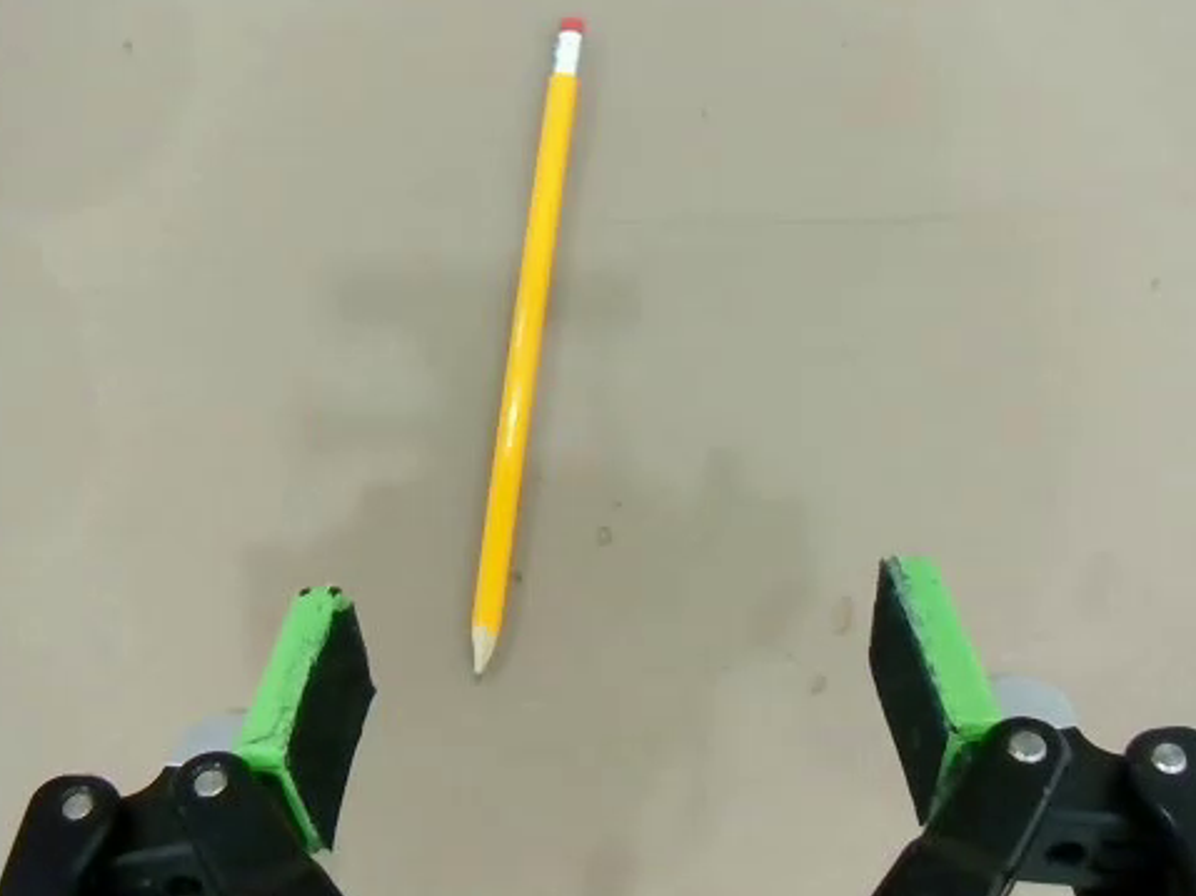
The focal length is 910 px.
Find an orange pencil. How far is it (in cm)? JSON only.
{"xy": [525, 328], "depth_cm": 23.6}
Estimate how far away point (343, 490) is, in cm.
23.3
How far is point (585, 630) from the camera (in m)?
0.25
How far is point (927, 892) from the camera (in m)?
0.07
